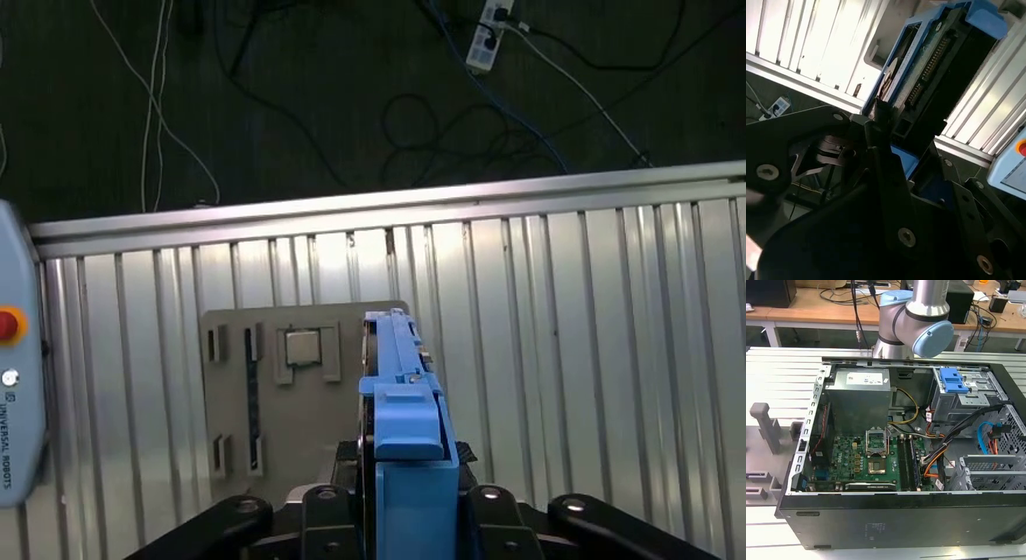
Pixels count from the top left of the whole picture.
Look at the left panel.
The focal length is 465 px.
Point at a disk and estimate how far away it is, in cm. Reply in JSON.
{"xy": [402, 407], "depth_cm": 12.3}
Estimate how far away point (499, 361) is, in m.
0.475
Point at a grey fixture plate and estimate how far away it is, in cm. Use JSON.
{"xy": [234, 403], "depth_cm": 46.1}
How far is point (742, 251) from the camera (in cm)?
47.7
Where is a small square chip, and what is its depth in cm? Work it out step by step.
Location: (302, 347)
Edges: (301, 331), (304, 366)
Span in the image = √((304 - 301)² + (366 - 331)²) = 35 px
Physical span ≈ 3.4 cm
Depth = focal length · physical span / span in the image = 465 · 3.4 / 35 = 45.2 cm
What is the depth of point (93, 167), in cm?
132.7
